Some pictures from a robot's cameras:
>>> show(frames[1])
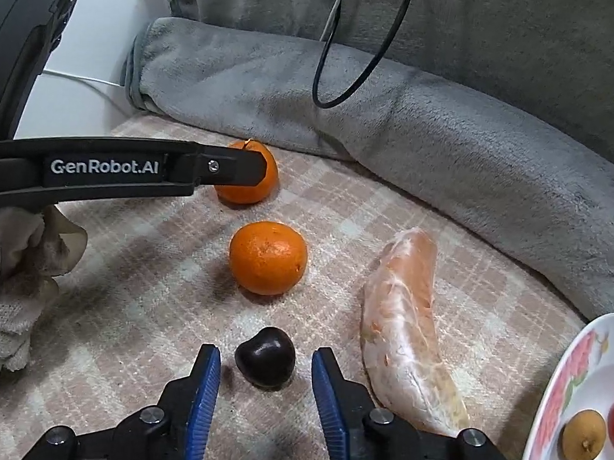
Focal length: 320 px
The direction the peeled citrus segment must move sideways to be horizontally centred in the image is left.
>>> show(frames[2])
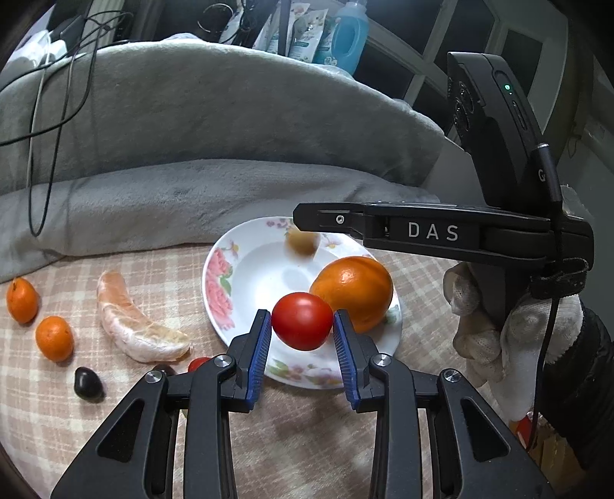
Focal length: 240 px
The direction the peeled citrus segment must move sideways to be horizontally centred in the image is right.
